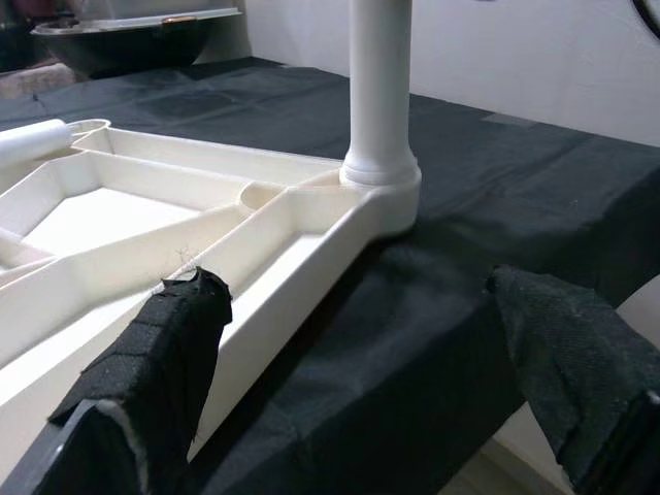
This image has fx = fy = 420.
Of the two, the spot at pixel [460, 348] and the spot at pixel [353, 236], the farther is the spot at pixel [353, 236].
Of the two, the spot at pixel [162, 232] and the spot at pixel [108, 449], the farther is the spot at pixel [162, 232].
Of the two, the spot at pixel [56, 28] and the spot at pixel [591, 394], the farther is the spot at pixel [56, 28].
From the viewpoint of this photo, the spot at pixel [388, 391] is 18.5 centimeters away.
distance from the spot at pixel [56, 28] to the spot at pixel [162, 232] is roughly 96.1 centimeters
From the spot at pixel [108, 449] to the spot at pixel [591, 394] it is 7.5 centimeters.
